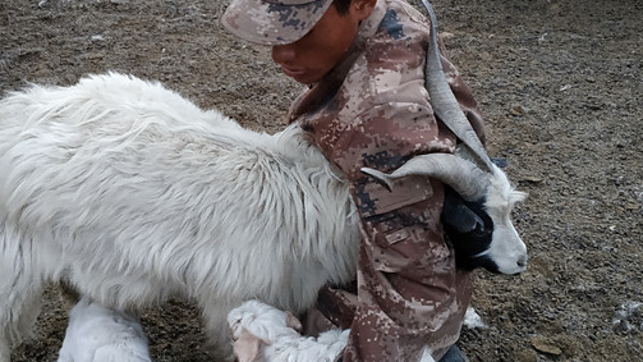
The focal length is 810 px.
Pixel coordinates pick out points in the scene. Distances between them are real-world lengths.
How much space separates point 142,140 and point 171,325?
3.79 feet

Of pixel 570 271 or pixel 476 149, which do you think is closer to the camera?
pixel 476 149

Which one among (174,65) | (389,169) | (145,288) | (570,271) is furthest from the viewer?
(174,65)

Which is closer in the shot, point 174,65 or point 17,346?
point 17,346

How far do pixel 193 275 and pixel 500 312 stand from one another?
5.24 ft

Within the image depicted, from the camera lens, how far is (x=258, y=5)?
216 centimetres

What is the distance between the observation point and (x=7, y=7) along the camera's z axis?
6.52 meters

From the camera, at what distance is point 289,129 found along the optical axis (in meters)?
2.82

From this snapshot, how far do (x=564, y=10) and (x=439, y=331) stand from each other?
469 cm

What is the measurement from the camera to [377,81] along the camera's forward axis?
2.28 meters

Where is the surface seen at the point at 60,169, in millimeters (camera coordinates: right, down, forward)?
(-878, -39, 2683)

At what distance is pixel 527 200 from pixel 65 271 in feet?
8.34

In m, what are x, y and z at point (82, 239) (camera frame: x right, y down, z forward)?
(-0.81, 0.20, 2.70)

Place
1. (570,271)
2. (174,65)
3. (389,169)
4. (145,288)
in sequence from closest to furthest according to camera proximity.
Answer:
(389,169) → (145,288) → (570,271) → (174,65)

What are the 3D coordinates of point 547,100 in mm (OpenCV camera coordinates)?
(1446, -519, 5321)

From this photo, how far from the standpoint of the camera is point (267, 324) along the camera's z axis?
255 centimetres

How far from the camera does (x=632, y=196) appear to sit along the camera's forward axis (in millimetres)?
4435

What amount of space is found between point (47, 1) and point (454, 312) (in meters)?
5.19

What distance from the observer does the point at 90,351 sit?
277 centimetres

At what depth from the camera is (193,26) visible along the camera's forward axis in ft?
20.2

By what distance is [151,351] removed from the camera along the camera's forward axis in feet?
11.3

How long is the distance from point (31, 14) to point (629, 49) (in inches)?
180
